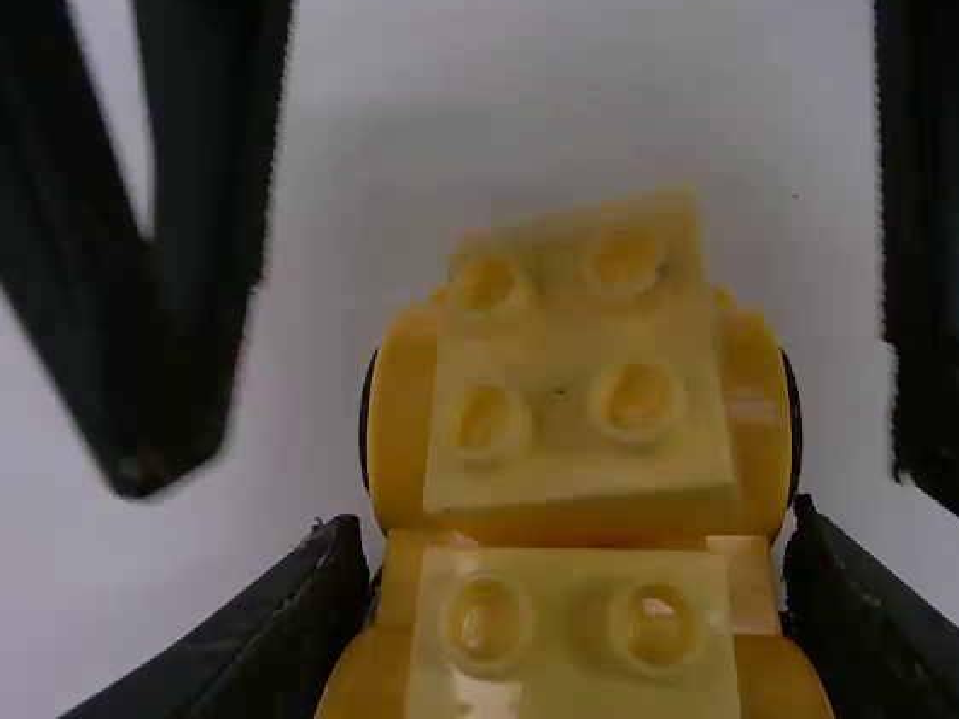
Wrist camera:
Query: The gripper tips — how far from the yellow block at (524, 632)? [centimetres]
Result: Approximately 3.4 centimetres
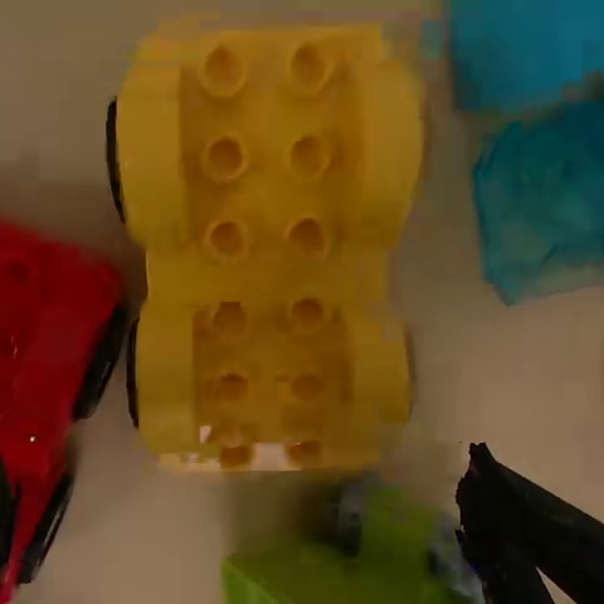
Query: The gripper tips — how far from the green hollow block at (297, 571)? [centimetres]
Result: Approximately 4.7 centimetres
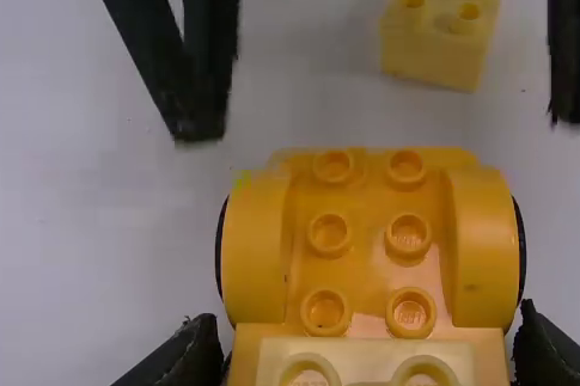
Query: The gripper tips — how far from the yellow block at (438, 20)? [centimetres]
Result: Approximately 9.1 centimetres
